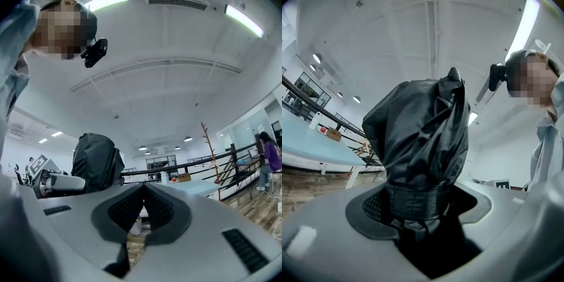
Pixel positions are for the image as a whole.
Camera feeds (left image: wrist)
Along the optical axis, the spot at (x=193, y=89) lies beyond the umbrella at (x=97, y=162) by 2.47 m.
Along the camera's viewing axis, the spot at (x=164, y=89) is 2.77 m out.
Between the spot at (x=94, y=150) and the spot at (x=162, y=113), the one lying at greater depth is the spot at (x=162, y=113).
Out of the spot at (x=69, y=163) and the spot at (x=85, y=160), the one further from the camera is the spot at (x=69, y=163).
From the viewpoint of this photo, the spot at (x=194, y=126) is 5.26 m away.
The Euclidean distance from the umbrella at (x=97, y=162) to the spot at (x=162, y=113) measures 4.40 m.
